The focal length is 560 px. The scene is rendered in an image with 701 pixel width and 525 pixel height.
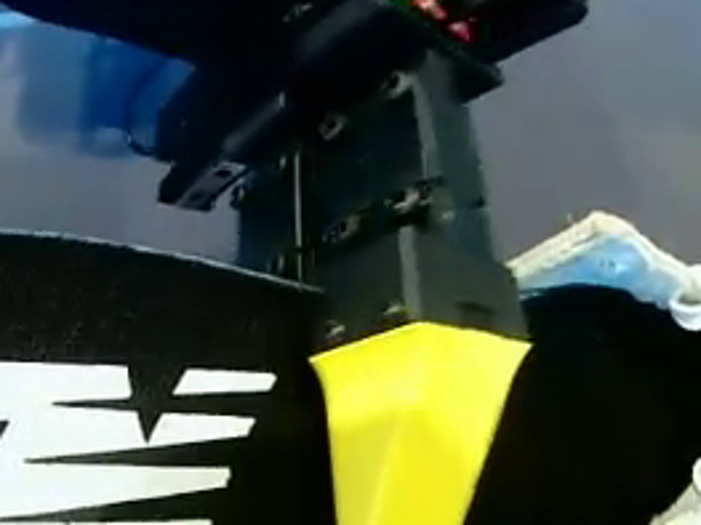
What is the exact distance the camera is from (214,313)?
2.74 inches

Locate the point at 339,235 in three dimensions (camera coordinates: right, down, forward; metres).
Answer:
(-0.002, -0.004, 0.085)

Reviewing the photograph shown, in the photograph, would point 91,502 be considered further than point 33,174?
No

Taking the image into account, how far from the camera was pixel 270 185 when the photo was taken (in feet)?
0.352

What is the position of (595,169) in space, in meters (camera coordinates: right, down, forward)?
(0.125, -0.055, 0.274)

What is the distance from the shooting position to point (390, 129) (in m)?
0.086

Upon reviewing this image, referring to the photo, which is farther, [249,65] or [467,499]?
[249,65]

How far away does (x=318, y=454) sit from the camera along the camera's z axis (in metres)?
0.072

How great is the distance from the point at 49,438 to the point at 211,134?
0.086 m

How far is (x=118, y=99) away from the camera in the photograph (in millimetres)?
316

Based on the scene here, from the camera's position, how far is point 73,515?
0.050 meters

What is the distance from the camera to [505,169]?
273mm

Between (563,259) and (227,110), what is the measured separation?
0.080 metres

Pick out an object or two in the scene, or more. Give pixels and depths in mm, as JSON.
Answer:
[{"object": "white logo", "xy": [25, 494], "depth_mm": 48}]

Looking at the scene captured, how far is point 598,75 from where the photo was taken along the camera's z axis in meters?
0.315

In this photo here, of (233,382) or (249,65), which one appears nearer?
(233,382)

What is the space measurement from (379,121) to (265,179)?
31mm
